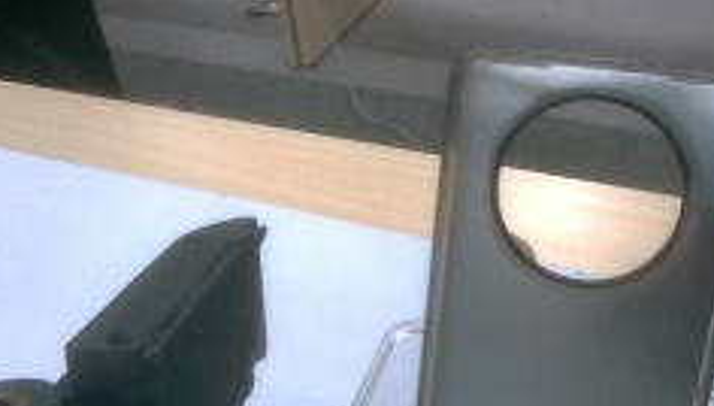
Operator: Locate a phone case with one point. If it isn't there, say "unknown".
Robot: (579, 304)
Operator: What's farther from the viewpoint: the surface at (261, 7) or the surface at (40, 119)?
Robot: The surface at (261, 7).
